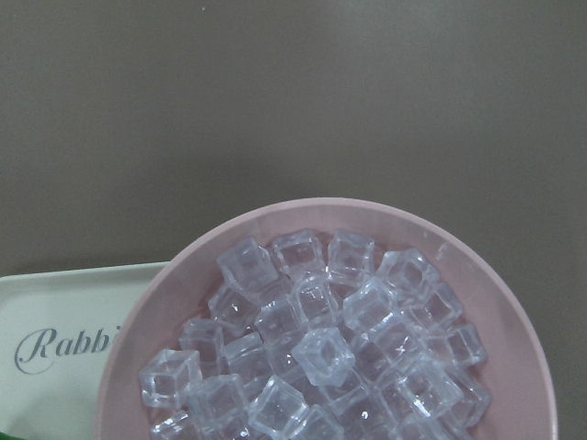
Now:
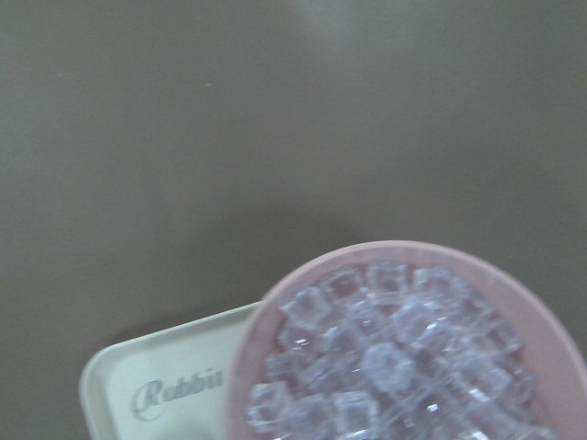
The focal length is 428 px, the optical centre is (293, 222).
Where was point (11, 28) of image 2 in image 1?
out of view
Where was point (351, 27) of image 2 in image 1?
out of view
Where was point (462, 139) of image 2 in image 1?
[536, 126]
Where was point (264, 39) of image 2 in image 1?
out of view
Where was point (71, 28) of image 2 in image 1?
out of view
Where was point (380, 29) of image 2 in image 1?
out of view
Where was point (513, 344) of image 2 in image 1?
moved
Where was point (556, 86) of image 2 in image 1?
out of view
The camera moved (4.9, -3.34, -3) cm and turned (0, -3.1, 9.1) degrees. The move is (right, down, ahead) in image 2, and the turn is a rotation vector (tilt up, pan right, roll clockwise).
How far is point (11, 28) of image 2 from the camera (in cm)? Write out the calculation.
Same point in image 1: out of view, so can't triangulate
Depth by eye ≈ 34.5 cm
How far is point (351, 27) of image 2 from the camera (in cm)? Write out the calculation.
Same point in image 1: out of view, so can't triangulate
Depth by eye ≈ 34.2 cm
